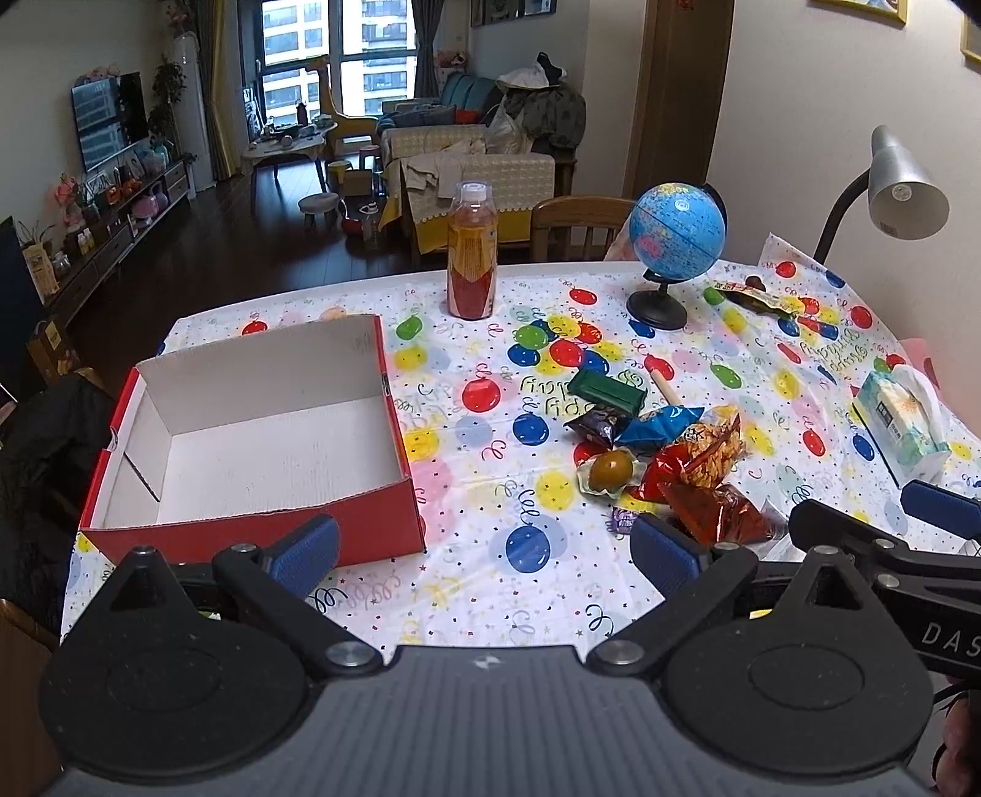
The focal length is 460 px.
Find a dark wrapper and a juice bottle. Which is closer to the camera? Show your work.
Dark wrapper: at (595, 425), depth ≈ 45.0 cm
Juice bottle: at (471, 252), depth ≈ 55.7 cm
Compare the depths: 45.0 < 55.7
Answer: dark wrapper
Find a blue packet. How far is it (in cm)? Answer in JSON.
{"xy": [660, 423], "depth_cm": 43.4}
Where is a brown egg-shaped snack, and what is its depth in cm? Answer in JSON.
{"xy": [610, 469], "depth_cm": 41.6}
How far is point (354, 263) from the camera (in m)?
2.313
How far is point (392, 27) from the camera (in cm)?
340.5
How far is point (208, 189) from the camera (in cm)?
361.8
